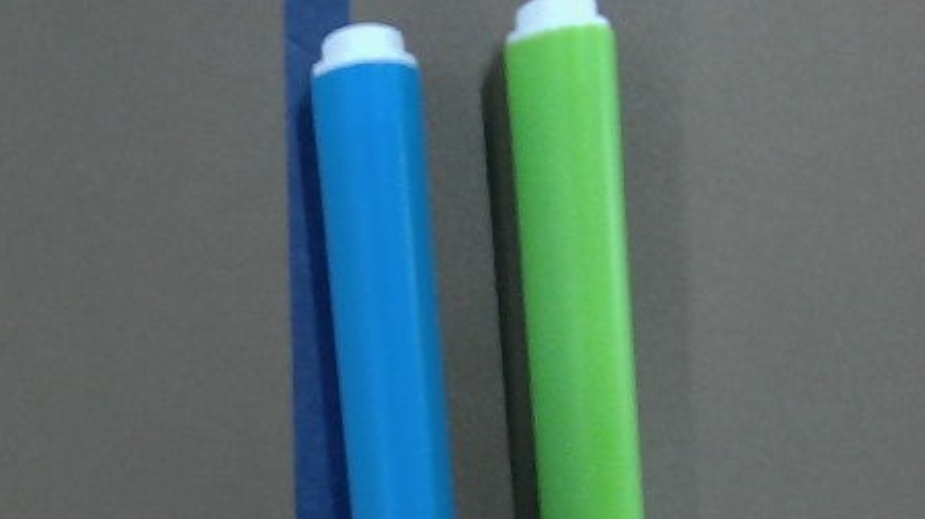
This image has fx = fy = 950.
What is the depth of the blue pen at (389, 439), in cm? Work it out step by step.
Physical span ≈ 1.4 cm
Edge pixels: (346, 443), (446, 435)
Span in pixels = sqrt((446 - 346)^2 + (443 - 435)^2) = 100 px
Depth = focal length * physical span / span in pixels = 950 * 1.4 / 100 = 13.3 cm
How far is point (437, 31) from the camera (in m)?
0.144
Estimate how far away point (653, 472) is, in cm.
14.9
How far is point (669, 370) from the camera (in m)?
0.148
